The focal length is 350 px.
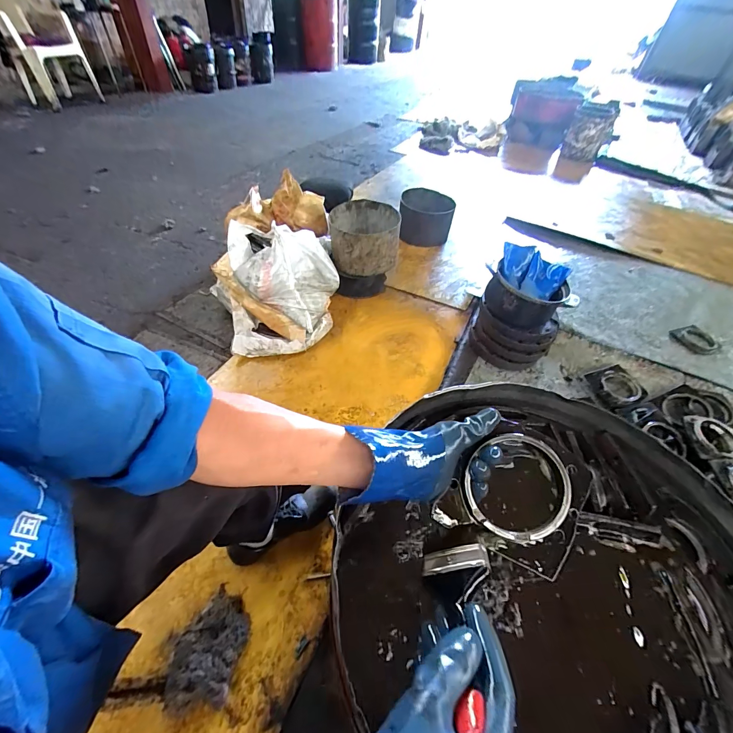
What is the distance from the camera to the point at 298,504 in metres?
0.808

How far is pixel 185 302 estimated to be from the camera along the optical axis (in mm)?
1327

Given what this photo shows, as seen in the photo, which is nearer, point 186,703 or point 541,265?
point 186,703

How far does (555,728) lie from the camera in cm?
37.1

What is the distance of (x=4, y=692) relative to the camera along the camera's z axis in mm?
162

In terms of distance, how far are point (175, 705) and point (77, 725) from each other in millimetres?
362

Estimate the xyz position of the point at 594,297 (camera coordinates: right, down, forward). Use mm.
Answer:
(997, -301, 1535)

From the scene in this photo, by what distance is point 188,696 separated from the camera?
1.944ft

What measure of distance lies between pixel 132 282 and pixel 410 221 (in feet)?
4.193

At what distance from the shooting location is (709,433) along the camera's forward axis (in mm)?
979

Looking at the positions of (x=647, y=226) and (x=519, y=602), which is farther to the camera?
(x=647, y=226)

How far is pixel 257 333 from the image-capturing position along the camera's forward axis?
3.943ft

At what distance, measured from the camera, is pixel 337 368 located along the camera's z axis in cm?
122.4

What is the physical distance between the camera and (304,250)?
1235 millimetres

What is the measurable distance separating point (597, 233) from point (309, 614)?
2.206m

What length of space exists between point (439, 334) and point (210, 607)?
106.8cm

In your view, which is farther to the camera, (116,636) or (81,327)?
(116,636)

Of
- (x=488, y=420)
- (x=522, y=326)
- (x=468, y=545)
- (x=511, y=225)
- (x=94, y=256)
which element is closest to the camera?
(x=468, y=545)

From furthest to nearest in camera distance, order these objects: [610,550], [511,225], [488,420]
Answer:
[511,225], [610,550], [488,420]

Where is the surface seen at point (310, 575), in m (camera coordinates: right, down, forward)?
(-0.126, 0.468, 0.768)

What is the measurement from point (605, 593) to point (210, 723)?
696 mm

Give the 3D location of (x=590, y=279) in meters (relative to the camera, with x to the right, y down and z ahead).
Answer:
(1.040, -0.406, 1.629)

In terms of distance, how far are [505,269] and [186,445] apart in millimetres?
1058
